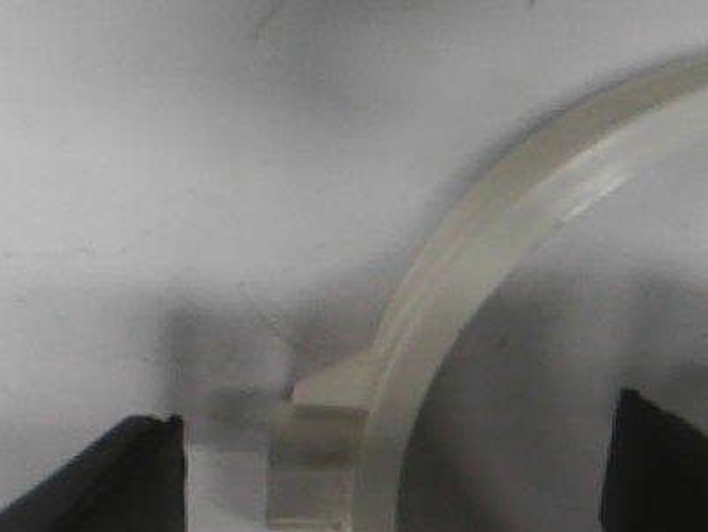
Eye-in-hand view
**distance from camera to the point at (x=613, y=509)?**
The point at (x=613, y=509) has a depth from the camera of 4.8 in.

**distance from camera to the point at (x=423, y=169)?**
The point at (x=423, y=169) has a depth from the camera of 4.8 in.

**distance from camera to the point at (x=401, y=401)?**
The point at (x=401, y=401) has a depth from the camera of 4.6 in.

